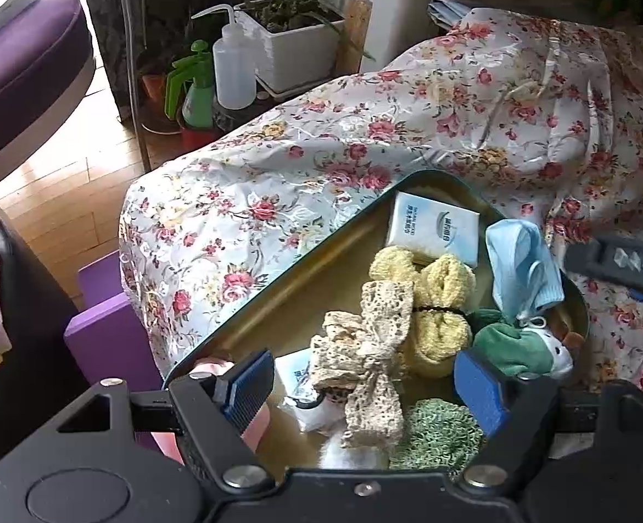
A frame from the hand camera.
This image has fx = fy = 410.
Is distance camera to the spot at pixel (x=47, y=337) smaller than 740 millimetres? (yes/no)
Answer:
yes
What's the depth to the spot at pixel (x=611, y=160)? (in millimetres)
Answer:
315 millimetres
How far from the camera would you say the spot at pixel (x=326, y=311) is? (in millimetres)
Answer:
305 millimetres
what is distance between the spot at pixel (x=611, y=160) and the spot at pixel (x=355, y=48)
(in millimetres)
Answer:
362 millimetres
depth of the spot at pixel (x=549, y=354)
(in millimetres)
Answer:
240 millimetres
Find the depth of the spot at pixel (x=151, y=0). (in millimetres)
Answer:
735 millimetres
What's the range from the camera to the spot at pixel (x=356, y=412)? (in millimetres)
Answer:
218 millimetres
